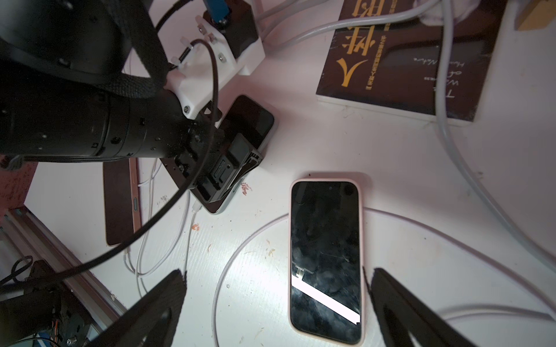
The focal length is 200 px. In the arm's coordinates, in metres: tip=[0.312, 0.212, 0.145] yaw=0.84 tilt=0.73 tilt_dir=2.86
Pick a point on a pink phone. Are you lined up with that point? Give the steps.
Pink phone: at (327, 255)
Spot straight below the gripper: (316, 242)
Gap right in the image: about 0.010 m
Gap up in the image: about -0.013 m
Image right, in the arm's axes = (cos(yaw), sin(yaw)) = (cos(0.84), sin(0.84)) = (0.667, 0.745)
Image up, in the arm's axes = (-sin(yaw), cos(yaw)) = (-0.745, 0.667)
Move = gap right * image right + gap up * image up = 0.010 * (0.667, 0.745) + (-0.013) * (-0.745, 0.667) = (0.016, -0.001) m
New position = tip + move = (0.312, 0.212) + (0.016, -0.001) = (0.328, 0.211) m
Distance to move = sqrt(0.016^2 + (-0.001)^2) = 0.016 m
Lined up (within 0.02 m)? 0.016 < 0.02, so yes
